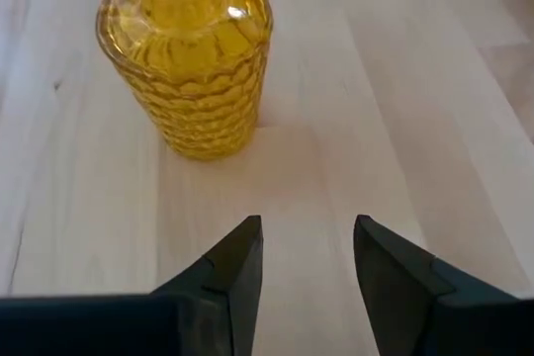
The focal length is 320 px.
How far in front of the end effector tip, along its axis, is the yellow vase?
3.7cm
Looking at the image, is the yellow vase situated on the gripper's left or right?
left
